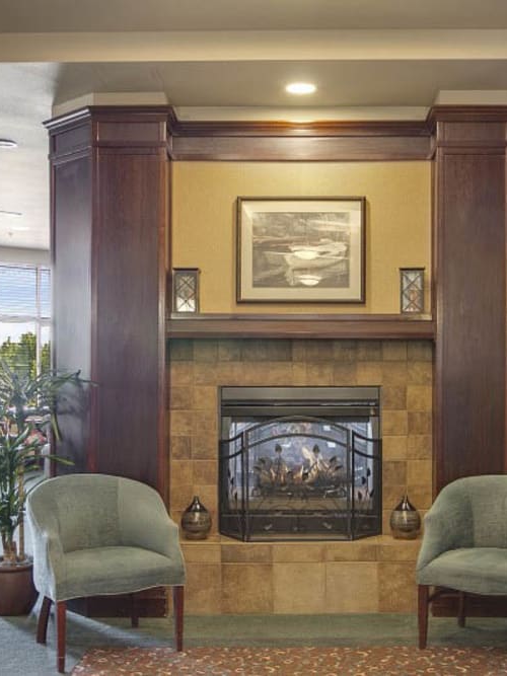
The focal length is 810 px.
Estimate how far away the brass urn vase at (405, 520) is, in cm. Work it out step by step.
Edges: (405, 495), (405, 540)
True size ≈ 24.1 cm
Apparent size = 540 - 495 = 45 px
Distance = focal length * true size / apparent size = 810 * 24.1 / 45 = 433.8 cm
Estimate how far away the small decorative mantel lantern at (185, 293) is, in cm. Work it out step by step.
Edges: (185, 267), (185, 313)
True size ≈ 25.5 cm
Apparent size = 313 - 267 = 46 px
Distance = focal length * true size / apparent size = 810 * 25.5 / 46 = 449.0 cm
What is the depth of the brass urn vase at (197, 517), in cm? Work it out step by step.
Edges: (196, 495), (196, 540)
True size ≈ 24.2 cm
Apparent size = 540 - 495 = 45 px
Distance = focal length * true size / apparent size = 810 * 24.2 / 45 = 435.6 cm
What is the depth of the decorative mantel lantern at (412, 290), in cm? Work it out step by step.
Edges: (412, 267), (412, 314)
True size ≈ 26.3 cm
Apparent size = 314 - 267 = 47 px
Distance = focal length * true size / apparent size = 810 * 26.3 / 47 = 453.3 cm
